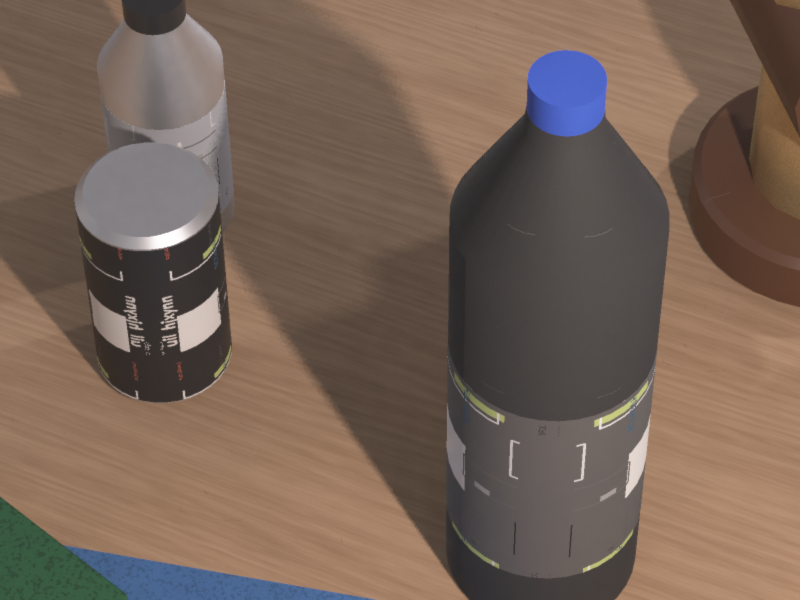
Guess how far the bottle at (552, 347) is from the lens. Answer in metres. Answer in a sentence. From the lens, the bottle at (552, 347) is about 1.10 meters away.
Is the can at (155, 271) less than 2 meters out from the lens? yes
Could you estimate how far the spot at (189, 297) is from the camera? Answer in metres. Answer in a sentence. In camera coordinates, the spot at (189, 297) has a depth of 1.28 meters.
